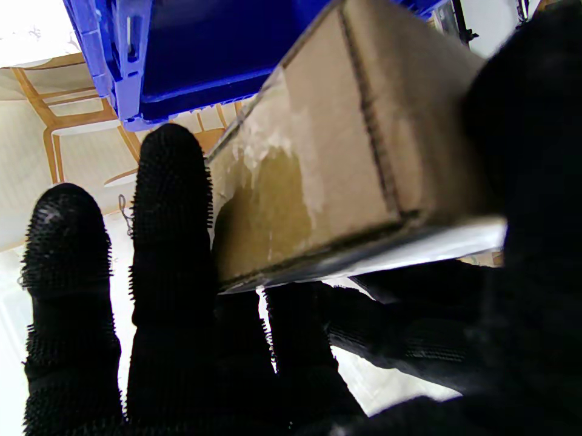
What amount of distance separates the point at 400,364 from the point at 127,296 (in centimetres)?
54.3

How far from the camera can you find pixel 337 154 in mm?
62

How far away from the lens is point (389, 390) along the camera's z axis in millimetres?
818

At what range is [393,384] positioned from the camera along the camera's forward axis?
82.9cm

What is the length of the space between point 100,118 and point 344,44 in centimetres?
69.2

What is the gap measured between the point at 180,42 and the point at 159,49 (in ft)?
0.06

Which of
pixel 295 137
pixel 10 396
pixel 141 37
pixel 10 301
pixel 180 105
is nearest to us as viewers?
pixel 295 137

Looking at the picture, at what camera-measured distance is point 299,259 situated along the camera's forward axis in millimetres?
71

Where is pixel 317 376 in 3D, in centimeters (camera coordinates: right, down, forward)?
(0.9, 5.7, 12.1)

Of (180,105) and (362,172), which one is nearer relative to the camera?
(362,172)

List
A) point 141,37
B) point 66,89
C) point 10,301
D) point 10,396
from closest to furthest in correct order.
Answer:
point 141,37
point 10,396
point 10,301
point 66,89

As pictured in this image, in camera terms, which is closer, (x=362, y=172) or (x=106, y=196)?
(x=362, y=172)

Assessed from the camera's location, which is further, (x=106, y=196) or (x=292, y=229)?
(x=106, y=196)

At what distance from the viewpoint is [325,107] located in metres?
0.07

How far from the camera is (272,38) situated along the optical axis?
282mm

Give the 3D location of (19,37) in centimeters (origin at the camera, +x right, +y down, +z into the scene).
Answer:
(-27.7, -18.6, 30.3)

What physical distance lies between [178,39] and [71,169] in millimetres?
461

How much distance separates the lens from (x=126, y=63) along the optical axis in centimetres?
13.3

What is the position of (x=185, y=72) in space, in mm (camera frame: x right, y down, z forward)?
(-81, -112, 248)

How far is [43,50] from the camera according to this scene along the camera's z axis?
34.0 centimetres

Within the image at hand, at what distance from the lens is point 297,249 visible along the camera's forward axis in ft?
0.23

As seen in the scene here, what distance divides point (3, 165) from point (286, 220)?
0.66 meters

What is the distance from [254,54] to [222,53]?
2.8 centimetres
